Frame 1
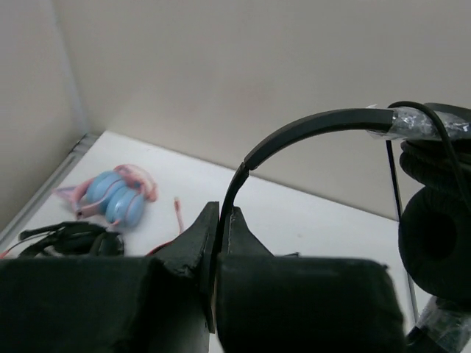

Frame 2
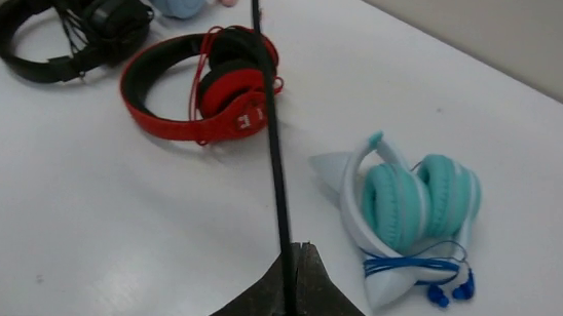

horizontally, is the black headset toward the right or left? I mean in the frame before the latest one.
right
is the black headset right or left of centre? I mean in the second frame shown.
left
